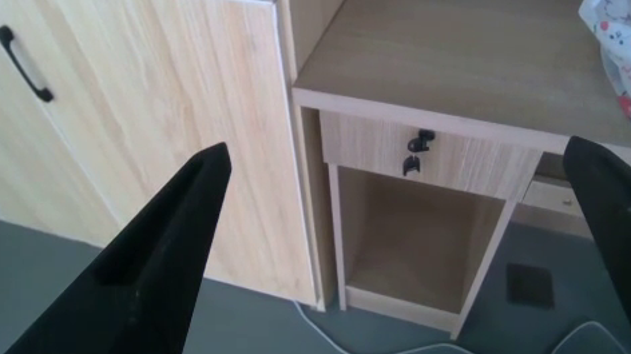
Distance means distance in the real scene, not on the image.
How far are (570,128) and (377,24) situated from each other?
0.29m

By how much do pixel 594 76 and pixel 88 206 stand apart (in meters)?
0.89

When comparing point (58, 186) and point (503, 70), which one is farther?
point (58, 186)

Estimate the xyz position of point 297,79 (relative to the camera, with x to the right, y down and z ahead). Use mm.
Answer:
(-20, -117, 530)

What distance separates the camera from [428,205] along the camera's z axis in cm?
100.9

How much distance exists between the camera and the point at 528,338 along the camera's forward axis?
90.7cm

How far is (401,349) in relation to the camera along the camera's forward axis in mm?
924

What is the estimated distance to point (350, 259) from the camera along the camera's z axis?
88.0 centimetres

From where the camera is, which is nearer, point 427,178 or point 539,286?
point 427,178

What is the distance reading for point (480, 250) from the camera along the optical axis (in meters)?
0.72

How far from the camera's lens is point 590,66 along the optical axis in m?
0.52

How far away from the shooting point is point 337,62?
1.794ft

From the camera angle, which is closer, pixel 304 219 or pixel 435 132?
pixel 435 132

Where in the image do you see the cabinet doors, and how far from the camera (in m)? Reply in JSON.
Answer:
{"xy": [102, 99], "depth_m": 0.635}

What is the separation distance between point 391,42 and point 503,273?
0.68 m

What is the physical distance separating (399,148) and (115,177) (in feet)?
1.64

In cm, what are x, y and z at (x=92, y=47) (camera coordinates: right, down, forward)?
(-27.6, -16.2, 56.7)

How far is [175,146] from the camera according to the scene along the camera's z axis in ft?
2.17
